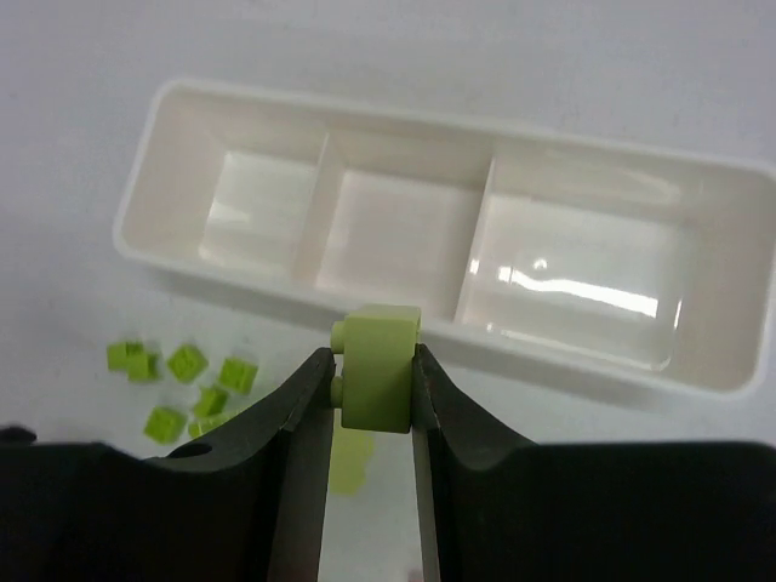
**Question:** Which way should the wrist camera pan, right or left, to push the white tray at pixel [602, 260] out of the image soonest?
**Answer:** left

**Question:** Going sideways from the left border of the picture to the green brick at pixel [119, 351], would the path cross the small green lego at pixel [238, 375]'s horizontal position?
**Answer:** no

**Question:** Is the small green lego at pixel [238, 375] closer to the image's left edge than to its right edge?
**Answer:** yes

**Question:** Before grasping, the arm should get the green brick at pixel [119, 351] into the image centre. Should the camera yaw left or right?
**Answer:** left

